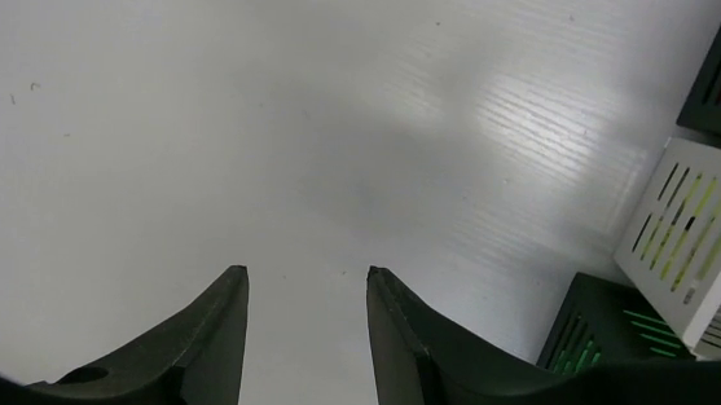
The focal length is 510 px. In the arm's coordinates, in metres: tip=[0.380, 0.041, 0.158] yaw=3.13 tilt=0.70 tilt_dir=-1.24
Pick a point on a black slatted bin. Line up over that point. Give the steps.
Black slatted bin: pixel (607, 322)
Going straight down, the gripper lands at: (385, 184)
Error right in the picture ≈ 0.116 m
Error up in the picture ≈ -0.053 m
Picture right, in the arm's axes = (cos(yaw), sin(yaw)) = (cos(3.13), sin(3.13)) = (-1.000, 0.012)
Picture up, in the arm's axes = (-sin(yaw), cos(yaw)) = (-0.012, -1.000)
Move = error right * picture right + error up * picture up = 0.116 * (-1.000, 0.012) + (-0.053) * (-0.012, -1.000) = (-0.115, 0.054) m
Target = tip + move = (0.380, 0.041) + (-0.115, 0.054) = (0.265, 0.095) m
Distance to move = sqrt((-0.115)^2 + 0.054^2) = 0.127 m
Lined up before moving (within 0.02 m)? 0.127 >= 0.02, so no
